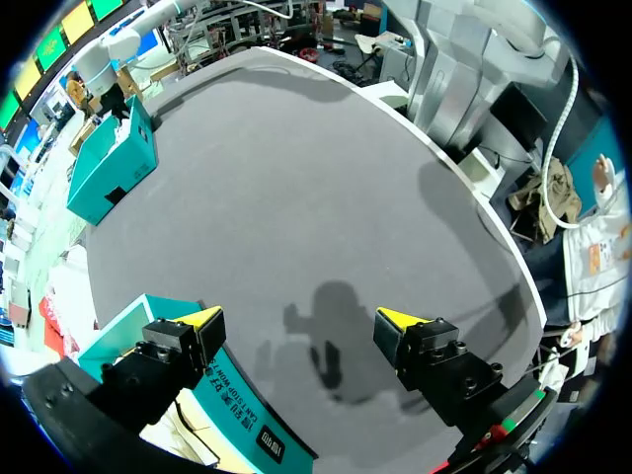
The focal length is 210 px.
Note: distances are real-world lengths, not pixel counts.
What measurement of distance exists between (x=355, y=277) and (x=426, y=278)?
0.133 m

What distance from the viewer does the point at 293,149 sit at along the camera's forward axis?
43.1 centimetres

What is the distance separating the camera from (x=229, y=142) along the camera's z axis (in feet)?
1.482

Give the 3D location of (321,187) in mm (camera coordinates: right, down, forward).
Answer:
(26, -92, 394)

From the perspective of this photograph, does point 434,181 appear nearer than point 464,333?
No

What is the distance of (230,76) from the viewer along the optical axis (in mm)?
602

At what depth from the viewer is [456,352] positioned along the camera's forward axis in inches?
2.34

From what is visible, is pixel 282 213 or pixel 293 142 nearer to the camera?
pixel 282 213

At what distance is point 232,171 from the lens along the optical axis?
418 millimetres

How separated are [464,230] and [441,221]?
63 millimetres

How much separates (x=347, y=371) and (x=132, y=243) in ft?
1.741

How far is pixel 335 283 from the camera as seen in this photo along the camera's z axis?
330 millimetres

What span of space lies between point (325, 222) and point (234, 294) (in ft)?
0.662

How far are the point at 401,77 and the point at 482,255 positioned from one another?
115.9 cm

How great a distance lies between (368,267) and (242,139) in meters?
0.404

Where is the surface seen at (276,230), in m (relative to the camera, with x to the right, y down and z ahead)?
(-0.056, -0.008, 0.367)

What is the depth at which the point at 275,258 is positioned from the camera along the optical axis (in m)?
0.349

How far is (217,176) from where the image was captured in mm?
416

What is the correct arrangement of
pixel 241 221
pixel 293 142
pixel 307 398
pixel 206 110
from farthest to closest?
pixel 206 110 > pixel 293 142 > pixel 241 221 > pixel 307 398

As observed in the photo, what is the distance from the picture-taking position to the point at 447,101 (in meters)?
0.491

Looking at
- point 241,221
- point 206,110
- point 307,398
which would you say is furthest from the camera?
point 206,110

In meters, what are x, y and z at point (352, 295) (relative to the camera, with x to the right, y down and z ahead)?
(0.071, 0.098, 0.322)

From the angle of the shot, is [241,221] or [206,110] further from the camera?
[206,110]
